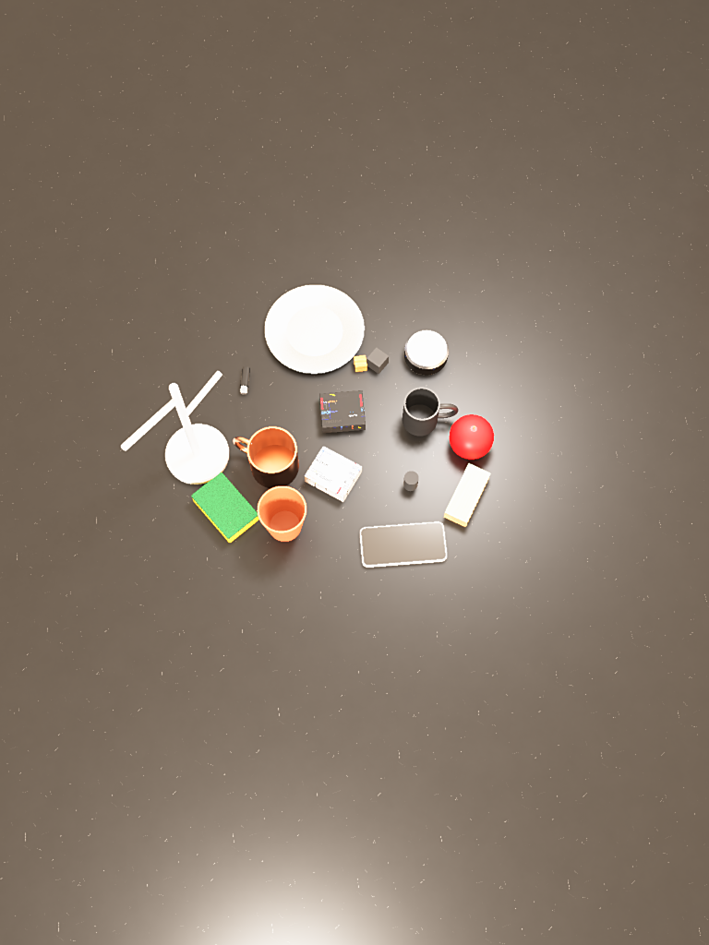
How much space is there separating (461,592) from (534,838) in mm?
435

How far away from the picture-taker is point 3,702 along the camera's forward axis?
191.2cm

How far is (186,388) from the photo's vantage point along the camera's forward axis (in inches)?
83.67

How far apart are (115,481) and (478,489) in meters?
0.677

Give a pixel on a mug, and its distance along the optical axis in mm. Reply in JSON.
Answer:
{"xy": [424, 411], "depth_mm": 2105}

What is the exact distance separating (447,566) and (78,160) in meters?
1.160

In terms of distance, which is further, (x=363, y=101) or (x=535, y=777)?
(x=363, y=101)

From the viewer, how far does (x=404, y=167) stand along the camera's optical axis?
2.306 m

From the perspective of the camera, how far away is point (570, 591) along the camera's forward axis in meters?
1.984

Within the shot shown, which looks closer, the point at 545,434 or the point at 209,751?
the point at 209,751

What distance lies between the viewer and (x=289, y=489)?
6.413 ft

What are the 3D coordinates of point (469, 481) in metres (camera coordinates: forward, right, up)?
(2.030, 0.213, -0.016)

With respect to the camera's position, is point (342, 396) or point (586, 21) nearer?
point (342, 396)

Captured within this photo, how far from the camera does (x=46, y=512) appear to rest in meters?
2.035

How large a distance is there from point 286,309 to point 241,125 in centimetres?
46.4

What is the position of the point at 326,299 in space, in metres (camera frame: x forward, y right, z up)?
(2.183, -0.056, 0.344)

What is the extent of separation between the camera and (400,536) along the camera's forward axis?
201.1 cm

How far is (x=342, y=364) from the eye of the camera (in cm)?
212.8
